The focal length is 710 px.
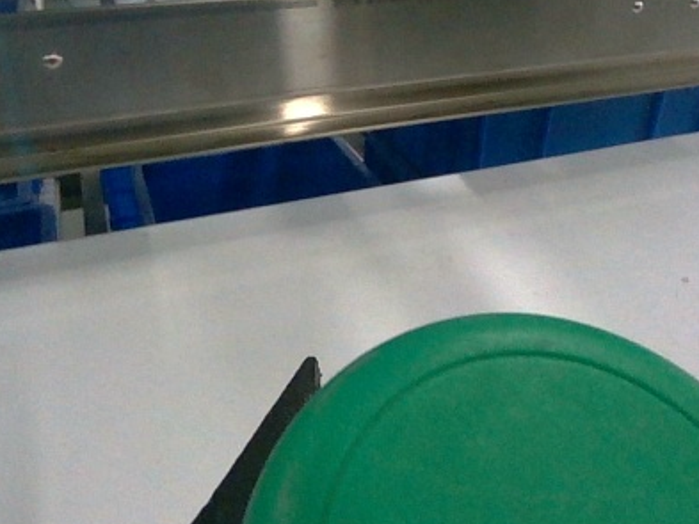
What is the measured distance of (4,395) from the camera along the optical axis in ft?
1.337

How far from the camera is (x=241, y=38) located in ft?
1.390

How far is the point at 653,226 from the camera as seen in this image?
568 millimetres

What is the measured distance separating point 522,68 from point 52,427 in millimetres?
386

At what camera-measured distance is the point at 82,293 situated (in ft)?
1.542

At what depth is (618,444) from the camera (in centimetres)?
7.5

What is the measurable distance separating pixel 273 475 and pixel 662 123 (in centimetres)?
105.6

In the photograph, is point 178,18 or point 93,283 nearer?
point 178,18

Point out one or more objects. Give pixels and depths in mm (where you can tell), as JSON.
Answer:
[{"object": "green button", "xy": [548, 491], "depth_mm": 74}, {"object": "steel rail", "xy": [351, 64]}]

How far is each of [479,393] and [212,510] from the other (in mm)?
33

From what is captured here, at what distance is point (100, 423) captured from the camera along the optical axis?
398 mm

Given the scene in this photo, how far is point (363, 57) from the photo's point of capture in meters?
0.462

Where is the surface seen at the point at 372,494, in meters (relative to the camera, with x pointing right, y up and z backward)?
(0.002, -0.024, -0.075)

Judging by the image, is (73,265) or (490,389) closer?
(490,389)

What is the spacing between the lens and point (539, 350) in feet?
0.264

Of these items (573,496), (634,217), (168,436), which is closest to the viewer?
(573,496)

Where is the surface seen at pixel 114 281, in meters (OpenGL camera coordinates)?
(-0.156, -0.012, -0.480)

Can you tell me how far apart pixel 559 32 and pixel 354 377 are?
48.2 cm
